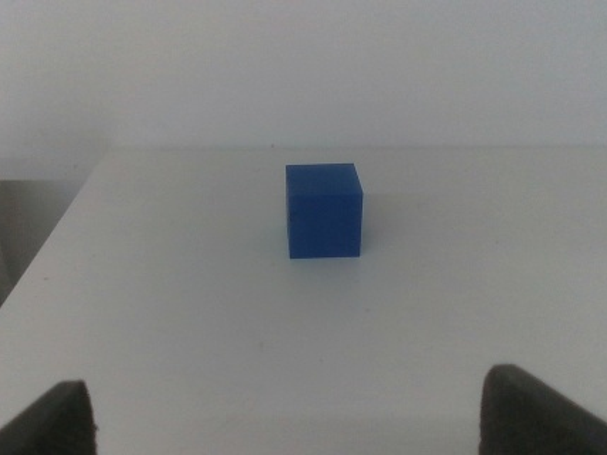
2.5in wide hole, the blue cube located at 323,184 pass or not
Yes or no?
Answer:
yes
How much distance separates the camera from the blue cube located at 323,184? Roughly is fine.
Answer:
It's about 44cm away.
